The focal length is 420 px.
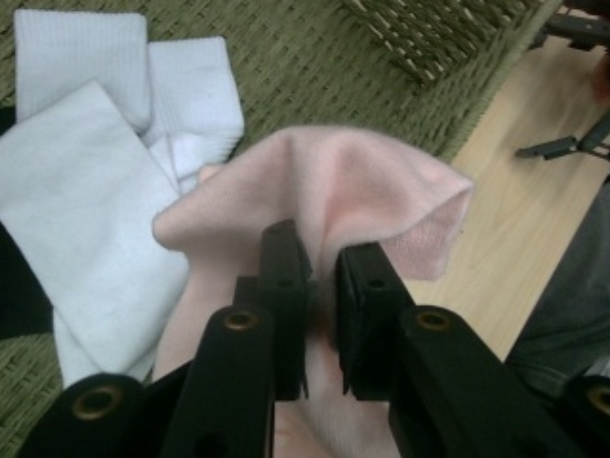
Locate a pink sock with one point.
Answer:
(347, 191)

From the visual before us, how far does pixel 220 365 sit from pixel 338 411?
0.121 ft

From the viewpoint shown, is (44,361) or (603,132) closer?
(44,361)

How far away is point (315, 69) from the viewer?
11.37 inches

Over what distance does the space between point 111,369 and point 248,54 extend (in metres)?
0.207

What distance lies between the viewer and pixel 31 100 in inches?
8.28

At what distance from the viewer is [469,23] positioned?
0.842 ft

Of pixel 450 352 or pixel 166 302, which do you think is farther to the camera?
pixel 166 302

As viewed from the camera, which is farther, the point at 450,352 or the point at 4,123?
the point at 4,123

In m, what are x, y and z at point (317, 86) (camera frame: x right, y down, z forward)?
(0.008, -0.099, 0.288)

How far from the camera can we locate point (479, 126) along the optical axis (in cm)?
34.9

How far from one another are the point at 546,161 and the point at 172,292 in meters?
0.336

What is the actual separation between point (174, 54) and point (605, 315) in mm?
500

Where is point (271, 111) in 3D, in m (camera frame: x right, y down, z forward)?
(-0.023, -0.078, 0.275)

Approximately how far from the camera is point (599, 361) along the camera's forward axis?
452 millimetres

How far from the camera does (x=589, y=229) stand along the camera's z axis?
460 millimetres

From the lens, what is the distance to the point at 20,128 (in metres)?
0.191

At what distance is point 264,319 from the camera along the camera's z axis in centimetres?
7.0
